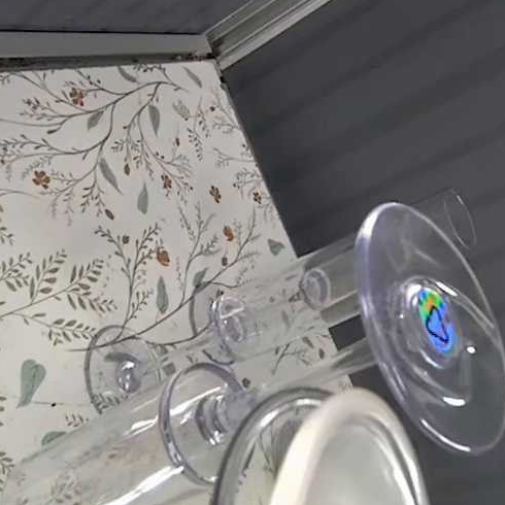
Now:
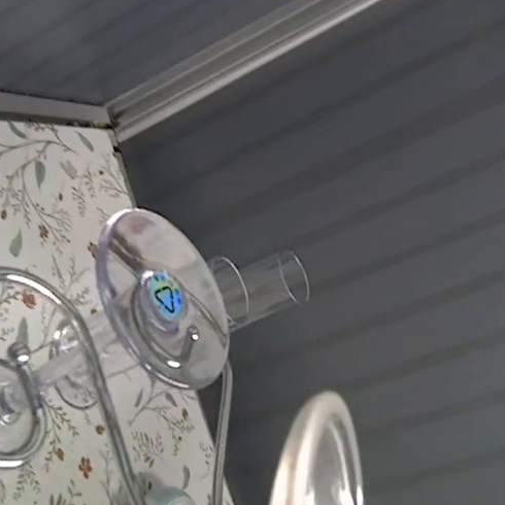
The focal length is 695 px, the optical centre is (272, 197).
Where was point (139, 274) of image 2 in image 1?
[400, 290]
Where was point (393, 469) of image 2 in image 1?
out of view
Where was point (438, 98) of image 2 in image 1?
out of view
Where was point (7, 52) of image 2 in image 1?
out of view
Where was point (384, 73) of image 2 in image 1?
out of view
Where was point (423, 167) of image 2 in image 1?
out of view
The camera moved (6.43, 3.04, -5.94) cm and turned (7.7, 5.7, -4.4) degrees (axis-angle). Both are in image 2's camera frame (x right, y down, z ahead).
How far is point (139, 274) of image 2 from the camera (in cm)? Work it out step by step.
In image 1: (400, 290)
Lens distortion: small, but non-square pixels can throw off triangulation
Depth ~ 26.4 cm
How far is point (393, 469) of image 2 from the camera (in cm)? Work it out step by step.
In image 1: out of view, so can't triangulate
Depth ~ 80.9 cm
